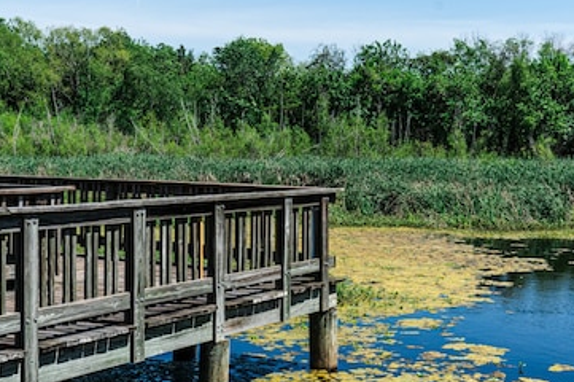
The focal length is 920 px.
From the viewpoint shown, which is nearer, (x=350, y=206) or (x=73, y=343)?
(x=73, y=343)

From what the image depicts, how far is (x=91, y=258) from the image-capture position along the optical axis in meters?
7.27

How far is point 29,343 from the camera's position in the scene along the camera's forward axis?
674cm

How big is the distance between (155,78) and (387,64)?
16.5 m

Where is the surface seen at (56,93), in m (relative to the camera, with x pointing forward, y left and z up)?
(67.39, 16.90, 7.18)

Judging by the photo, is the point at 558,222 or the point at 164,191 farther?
the point at 558,222

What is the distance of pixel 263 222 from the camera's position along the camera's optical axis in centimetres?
932

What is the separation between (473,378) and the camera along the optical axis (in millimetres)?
10207

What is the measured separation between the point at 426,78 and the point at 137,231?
5492 centimetres

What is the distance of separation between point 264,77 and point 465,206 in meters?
38.5

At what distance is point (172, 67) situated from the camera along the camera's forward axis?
230 ft

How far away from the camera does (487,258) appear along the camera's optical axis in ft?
64.7

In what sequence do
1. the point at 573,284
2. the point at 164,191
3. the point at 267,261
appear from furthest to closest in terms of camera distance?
1. the point at 573,284
2. the point at 164,191
3. the point at 267,261

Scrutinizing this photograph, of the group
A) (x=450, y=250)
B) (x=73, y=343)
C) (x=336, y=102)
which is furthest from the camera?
(x=336, y=102)

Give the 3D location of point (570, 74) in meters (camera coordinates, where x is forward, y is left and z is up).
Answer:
(55.26, -17.20, 7.10)

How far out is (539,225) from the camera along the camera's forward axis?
83.2ft

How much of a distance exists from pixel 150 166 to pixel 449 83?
30.8m

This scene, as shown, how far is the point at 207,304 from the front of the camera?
27.9ft

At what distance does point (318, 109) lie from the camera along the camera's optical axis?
176 feet

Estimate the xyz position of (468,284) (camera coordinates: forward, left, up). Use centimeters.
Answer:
(1654, -328, -168)

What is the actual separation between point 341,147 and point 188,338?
3496cm

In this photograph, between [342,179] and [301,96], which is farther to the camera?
[301,96]

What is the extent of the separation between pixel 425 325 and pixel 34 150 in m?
27.1
